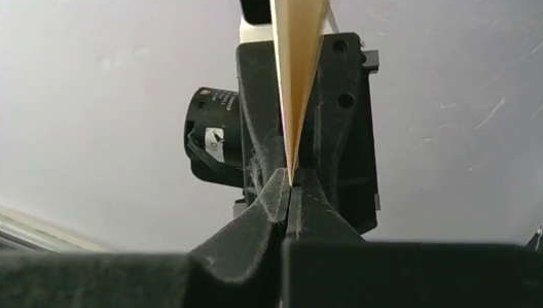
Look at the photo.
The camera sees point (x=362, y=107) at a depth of 230 millimeters.
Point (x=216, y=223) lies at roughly 826 millimeters from the camera.
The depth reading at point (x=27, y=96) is 784 millimeters.
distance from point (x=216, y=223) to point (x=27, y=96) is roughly 384 millimeters
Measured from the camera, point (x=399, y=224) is 750 millimeters away.
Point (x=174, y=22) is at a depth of 671 millimeters.
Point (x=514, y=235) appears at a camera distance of 709 millimeters.
